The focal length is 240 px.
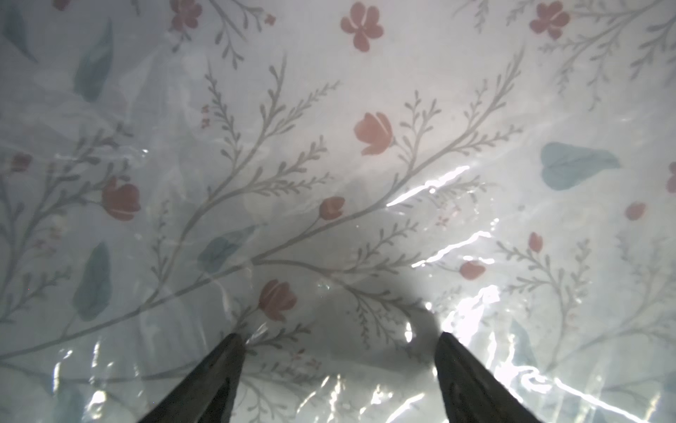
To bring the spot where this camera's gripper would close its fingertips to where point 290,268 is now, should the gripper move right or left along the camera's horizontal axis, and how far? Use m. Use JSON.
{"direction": "left", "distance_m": 0.019}

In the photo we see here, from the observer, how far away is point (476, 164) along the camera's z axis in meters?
0.095

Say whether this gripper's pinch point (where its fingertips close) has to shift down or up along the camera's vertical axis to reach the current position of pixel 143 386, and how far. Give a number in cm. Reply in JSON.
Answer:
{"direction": "down", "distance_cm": 1.8}

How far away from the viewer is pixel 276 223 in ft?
0.314

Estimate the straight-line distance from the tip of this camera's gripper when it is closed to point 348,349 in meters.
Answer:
0.006

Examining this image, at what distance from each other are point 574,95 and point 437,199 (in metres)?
0.066

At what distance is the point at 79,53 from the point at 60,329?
105mm

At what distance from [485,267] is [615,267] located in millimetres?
53

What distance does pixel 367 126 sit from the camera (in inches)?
3.72

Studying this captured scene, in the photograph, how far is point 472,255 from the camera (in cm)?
9.6

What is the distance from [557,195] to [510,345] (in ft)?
0.197

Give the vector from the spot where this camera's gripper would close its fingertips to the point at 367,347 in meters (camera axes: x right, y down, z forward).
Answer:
(0.012, 0.002, 0.002)

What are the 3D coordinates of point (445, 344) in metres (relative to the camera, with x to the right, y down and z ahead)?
(0.040, 0.046, 0.087)

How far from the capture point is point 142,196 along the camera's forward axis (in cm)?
9.6

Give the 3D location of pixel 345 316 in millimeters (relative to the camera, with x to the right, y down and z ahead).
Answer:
(3, 41, 97)

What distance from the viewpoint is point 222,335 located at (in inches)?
3.83

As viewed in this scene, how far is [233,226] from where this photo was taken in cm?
9.6

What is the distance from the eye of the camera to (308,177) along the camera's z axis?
0.095 m

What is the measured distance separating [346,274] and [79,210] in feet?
0.366

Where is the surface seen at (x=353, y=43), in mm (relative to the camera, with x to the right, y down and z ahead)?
(6, -61, 93)

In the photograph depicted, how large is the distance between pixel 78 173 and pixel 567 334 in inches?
8.20

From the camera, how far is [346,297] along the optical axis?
9.7 centimetres
